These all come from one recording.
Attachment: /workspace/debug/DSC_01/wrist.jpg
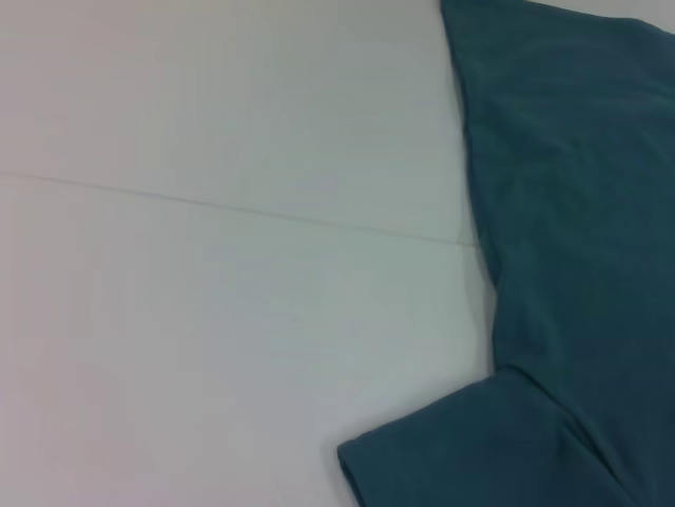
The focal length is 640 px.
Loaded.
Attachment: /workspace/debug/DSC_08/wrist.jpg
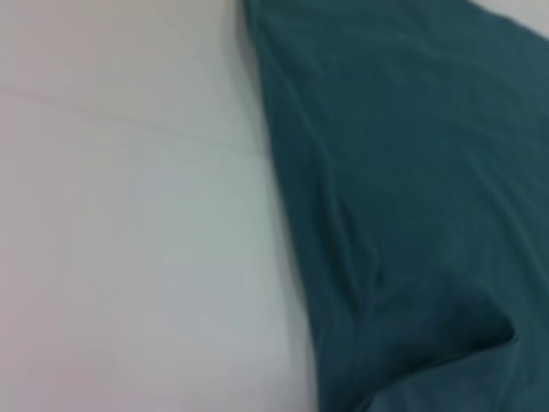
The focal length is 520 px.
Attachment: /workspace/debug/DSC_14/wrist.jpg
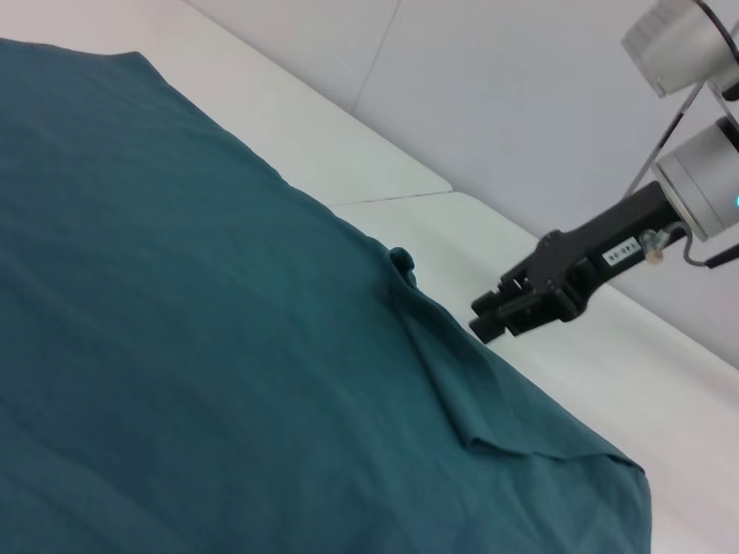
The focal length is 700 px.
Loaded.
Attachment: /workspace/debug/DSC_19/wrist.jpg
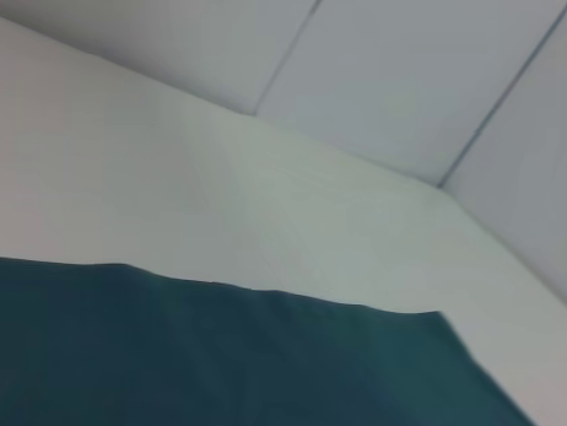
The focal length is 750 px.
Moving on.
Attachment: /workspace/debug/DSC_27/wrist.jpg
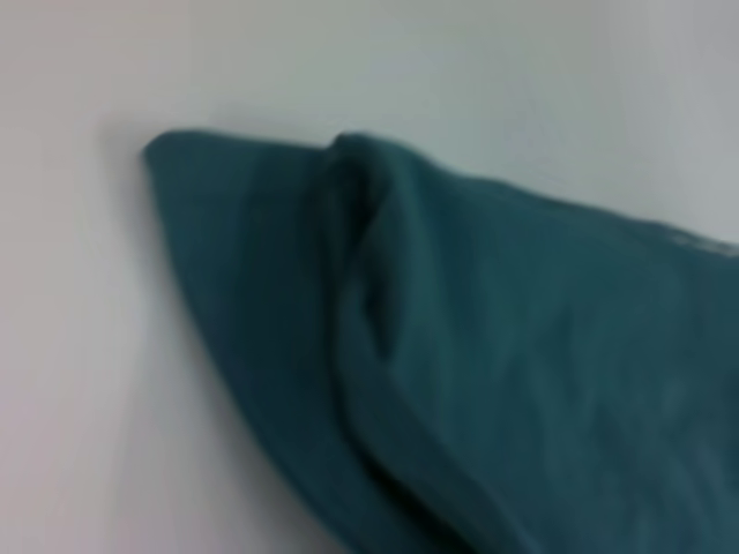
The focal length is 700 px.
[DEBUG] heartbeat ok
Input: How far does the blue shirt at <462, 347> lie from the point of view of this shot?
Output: 26.5 cm
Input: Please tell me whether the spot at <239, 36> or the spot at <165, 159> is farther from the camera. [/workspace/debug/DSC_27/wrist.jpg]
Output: The spot at <239, 36>
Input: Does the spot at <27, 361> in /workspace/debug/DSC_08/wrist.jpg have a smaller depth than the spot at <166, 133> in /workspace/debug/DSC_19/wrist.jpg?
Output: Yep
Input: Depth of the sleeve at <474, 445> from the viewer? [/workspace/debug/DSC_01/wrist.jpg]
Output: 23.3 cm
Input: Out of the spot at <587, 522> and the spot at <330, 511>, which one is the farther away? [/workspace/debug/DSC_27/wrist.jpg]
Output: The spot at <587, 522>
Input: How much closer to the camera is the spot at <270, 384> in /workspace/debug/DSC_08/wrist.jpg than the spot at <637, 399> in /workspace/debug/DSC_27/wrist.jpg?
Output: 10.5 cm
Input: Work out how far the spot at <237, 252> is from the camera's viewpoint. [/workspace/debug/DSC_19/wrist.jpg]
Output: 61.0 cm
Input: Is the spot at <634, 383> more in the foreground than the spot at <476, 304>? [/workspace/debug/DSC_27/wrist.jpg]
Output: Nope
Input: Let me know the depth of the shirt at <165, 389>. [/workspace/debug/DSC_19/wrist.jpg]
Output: 41.0 cm
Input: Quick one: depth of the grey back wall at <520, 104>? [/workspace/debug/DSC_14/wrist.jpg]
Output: 85.3 cm
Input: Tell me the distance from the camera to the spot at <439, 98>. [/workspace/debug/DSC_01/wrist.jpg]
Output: 41.6 cm
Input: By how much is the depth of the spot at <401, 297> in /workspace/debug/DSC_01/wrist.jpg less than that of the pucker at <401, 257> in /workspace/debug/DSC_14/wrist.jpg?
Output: 31.7 cm
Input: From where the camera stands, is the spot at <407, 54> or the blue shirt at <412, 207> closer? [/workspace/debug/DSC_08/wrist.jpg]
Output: The blue shirt at <412, 207>
